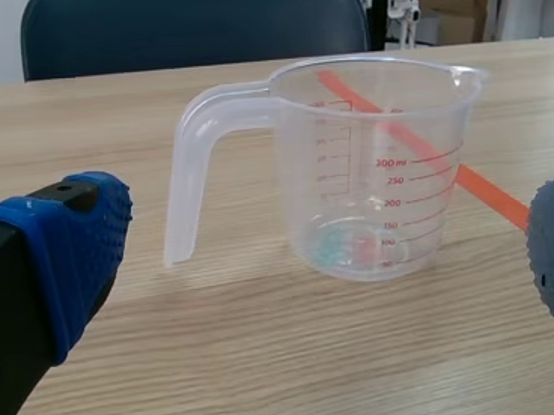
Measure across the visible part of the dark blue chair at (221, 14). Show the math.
True size ≈ 43.0 cm
Opposite edges: (20, 32), (362, 2)
Size in pixels = √((362 − 20)² + (32 − 2)²) = 343 px
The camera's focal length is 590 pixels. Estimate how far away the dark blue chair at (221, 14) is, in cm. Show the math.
Depth = focal length × true size ÷ size in pixels = 590 × 43.0 ÷ 343 = 74.0 cm
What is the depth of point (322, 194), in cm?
24.8
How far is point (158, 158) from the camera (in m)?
0.408
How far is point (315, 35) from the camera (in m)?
0.776
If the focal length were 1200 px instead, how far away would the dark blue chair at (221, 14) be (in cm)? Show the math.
Depth = focal length × true size ÷ size in pixels = 1200 × 43.0 ÷ 343 = 150.4 cm
